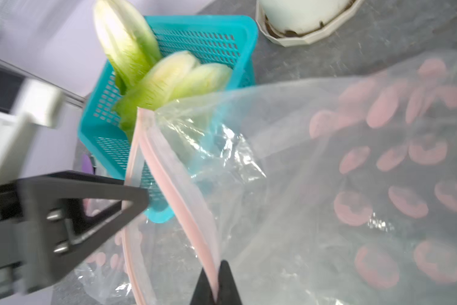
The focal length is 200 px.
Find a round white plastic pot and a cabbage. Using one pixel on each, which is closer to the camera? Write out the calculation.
Round white plastic pot: at (302, 5), depth ≈ 26.5 cm
Cabbage: at (128, 40), depth ≈ 37.1 cm
Compare the depths: 26.5 < 37.1
Answer: round white plastic pot
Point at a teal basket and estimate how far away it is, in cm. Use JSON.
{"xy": [219, 39], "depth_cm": 29.9}
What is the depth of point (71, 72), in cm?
66.2
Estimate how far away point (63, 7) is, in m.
0.48
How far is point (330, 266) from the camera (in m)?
0.22
